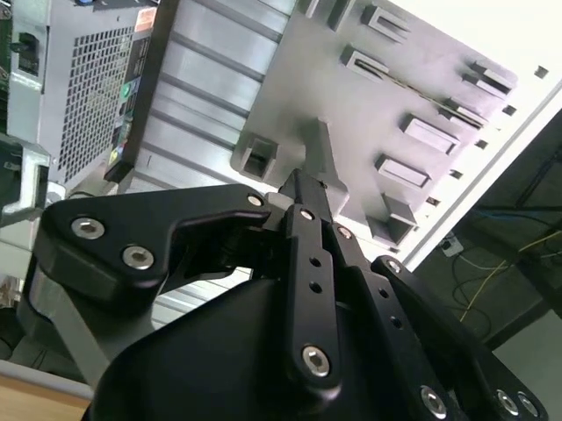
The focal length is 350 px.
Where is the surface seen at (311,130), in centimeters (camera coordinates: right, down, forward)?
(3.2, -7.9, 35.5)

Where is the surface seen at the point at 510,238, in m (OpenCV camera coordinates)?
(0.921, 0.121, 1.375)

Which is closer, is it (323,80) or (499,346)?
(323,80)

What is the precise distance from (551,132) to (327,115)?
119.3 centimetres

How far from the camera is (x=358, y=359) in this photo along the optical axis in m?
0.079

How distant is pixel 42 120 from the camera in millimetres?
192

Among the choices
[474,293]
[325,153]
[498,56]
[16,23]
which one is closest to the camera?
[16,23]

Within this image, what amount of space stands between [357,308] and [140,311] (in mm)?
55

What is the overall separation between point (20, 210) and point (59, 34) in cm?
13.2

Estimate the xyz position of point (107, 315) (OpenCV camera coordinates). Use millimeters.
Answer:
(-35, 22, 71)

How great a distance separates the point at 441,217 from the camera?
0.414 metres

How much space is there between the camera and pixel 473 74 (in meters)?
0.316

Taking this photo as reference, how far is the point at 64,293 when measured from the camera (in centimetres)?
7.1

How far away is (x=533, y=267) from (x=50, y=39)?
163.7cm

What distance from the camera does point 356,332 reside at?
88 mm

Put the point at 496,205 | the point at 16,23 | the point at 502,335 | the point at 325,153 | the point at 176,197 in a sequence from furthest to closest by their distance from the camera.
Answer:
the point at 502,335 > the point at 496,205 > the point at 325,153 > the point at 16,23 > the point at 176,197

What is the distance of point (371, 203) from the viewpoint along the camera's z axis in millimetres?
399

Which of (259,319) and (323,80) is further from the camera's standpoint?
(323,80)

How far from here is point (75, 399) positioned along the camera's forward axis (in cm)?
90.3

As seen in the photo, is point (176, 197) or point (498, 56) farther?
point (498, 56)

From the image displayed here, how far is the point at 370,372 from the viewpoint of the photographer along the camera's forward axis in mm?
77

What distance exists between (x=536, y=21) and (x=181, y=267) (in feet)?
1.216

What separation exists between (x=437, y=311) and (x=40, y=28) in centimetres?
21.1
